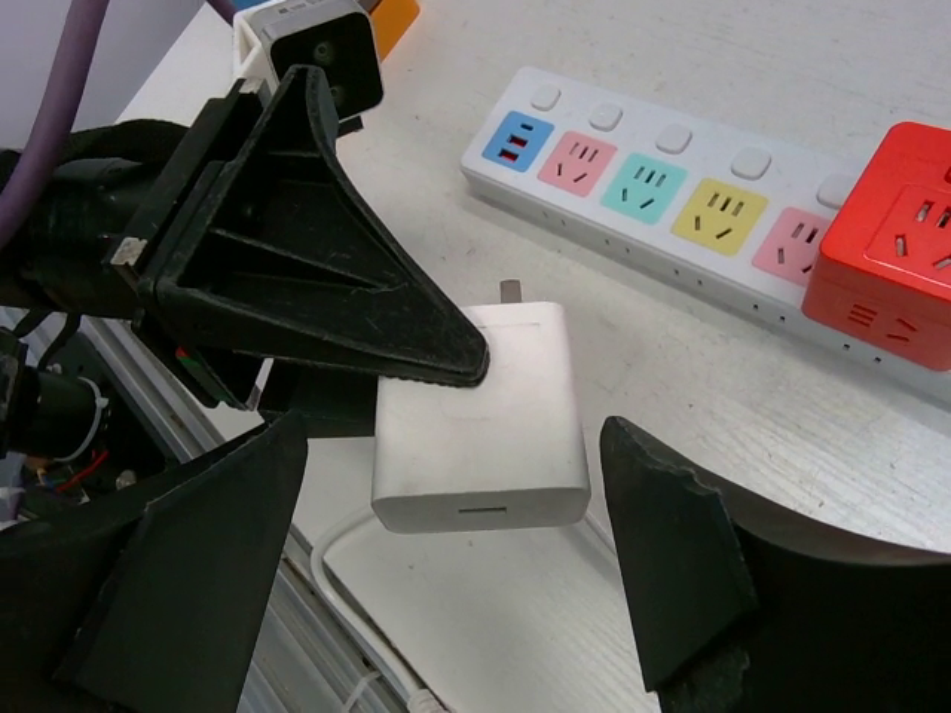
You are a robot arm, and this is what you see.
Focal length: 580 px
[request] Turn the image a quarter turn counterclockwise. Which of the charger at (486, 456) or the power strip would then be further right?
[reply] The charger
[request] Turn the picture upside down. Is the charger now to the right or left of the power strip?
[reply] Right
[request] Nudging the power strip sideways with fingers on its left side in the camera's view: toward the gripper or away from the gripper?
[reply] Away from the gripper
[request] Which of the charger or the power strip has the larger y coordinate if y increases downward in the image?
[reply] The charger
